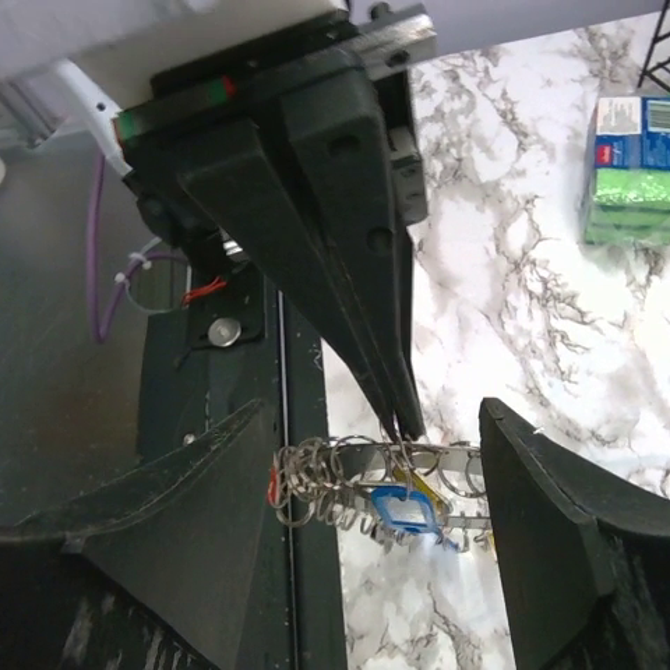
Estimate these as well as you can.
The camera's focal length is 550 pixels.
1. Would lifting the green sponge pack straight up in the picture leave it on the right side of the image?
yes
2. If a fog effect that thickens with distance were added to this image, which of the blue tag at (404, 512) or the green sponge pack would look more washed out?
the green sponge pack
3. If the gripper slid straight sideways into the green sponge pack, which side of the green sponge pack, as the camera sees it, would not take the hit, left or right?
right
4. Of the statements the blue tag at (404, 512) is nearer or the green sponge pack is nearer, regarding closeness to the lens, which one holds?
the blue tag is nearer
